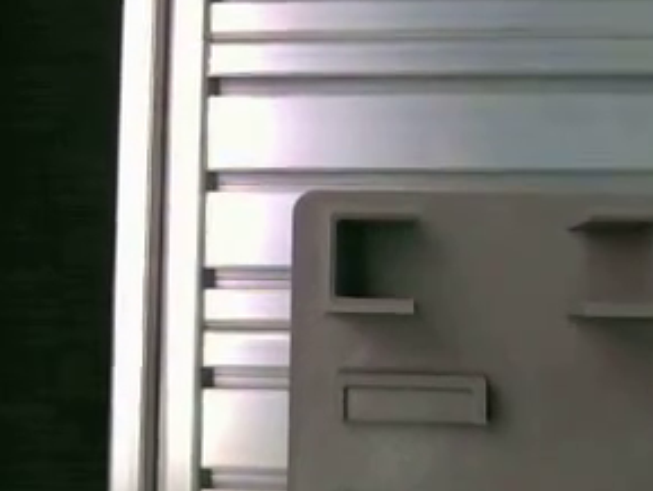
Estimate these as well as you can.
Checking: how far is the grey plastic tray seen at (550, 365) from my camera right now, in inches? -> 13.9 inches.
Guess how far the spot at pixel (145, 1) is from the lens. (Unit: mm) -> 381 millimeters.
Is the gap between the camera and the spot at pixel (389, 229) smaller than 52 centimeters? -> Yes.
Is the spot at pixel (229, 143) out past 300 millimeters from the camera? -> Yes.
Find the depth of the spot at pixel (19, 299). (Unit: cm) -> 128.2 centimeters.
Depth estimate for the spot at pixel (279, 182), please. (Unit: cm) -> 37.8 centimeters.
